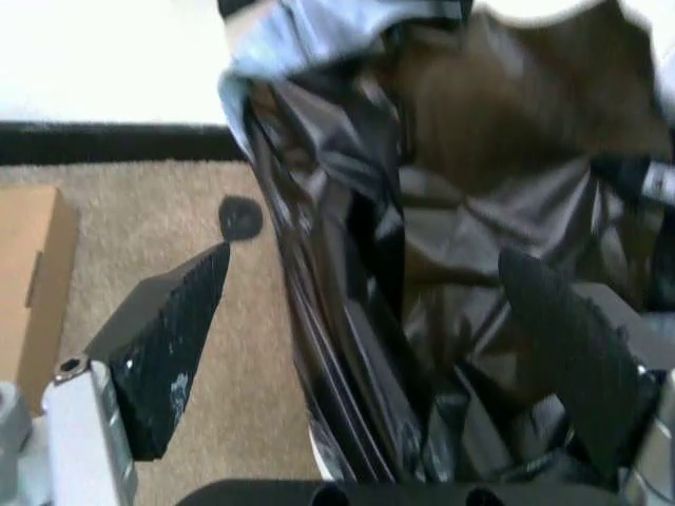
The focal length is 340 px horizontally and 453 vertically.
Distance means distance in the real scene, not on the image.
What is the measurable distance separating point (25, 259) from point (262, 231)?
0.851 ft

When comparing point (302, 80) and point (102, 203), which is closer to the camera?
point (302, 80)

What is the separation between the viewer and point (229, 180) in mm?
513

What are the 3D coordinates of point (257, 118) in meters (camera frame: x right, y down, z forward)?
(-0.047, -0.063, 0.205)

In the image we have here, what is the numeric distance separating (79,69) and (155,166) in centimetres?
12.7

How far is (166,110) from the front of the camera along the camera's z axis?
0.452 meters

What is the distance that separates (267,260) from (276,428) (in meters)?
0.169

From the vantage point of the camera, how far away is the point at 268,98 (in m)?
0.202

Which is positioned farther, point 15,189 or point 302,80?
point 15,189

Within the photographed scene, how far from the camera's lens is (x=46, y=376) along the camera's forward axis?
0.346m

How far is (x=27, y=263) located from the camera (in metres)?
0.346

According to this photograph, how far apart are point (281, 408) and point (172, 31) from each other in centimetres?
35.0

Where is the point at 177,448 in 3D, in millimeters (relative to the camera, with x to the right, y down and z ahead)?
(-168, 153, 360)

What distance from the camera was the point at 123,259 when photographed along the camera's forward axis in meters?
0.430

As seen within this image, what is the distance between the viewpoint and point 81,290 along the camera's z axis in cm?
40.3

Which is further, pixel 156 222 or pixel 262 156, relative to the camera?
pixel 156 222

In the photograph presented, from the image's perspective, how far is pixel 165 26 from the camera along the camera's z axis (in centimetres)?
38.1

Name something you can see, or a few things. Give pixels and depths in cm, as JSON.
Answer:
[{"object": "carpet", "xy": [137, 221], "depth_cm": 45.4}]
